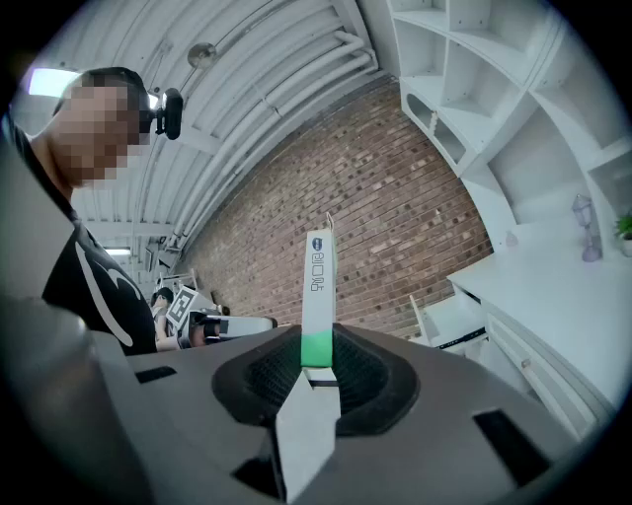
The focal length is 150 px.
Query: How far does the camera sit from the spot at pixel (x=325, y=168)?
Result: approx. 1.20 metres
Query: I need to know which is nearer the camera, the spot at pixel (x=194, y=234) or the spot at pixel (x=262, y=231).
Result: the spot at pixel (x=262, y=231)
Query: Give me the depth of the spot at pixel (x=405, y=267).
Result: approx. 0.95 metres
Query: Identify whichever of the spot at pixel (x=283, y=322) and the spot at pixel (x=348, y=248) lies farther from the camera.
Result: the spot at pixel (x=283, y=322)
